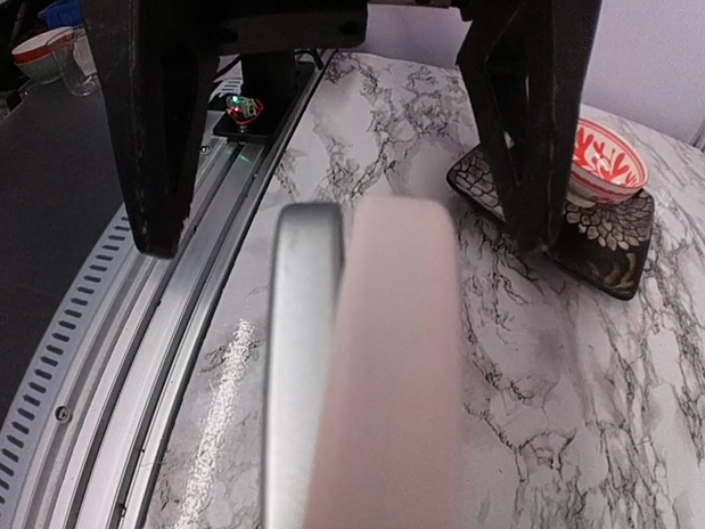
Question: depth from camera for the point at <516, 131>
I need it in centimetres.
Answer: I'd estimate 9.6 centimetres.

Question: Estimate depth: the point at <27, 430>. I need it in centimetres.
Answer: The point at <27, 430> sits about 18.5 centimetres away.

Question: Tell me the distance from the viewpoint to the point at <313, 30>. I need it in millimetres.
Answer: Approximately 109 millimetres.

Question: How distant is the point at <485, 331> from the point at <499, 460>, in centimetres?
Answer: My estimate is 9.1 centimetres.

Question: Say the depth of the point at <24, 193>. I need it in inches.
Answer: Close to 12.6 inches.

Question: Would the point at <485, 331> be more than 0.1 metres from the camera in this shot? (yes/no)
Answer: Yes

